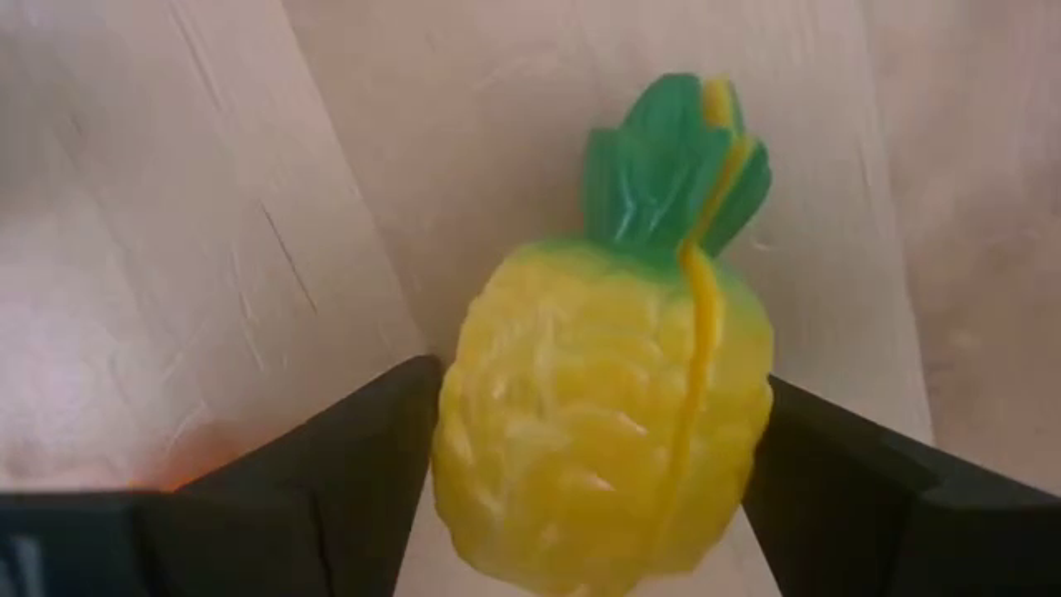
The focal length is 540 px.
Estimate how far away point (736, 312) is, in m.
0.074
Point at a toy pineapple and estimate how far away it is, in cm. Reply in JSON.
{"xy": [602, 420], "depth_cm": 6.9}
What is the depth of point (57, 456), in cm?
11.2
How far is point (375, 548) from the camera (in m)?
0.070
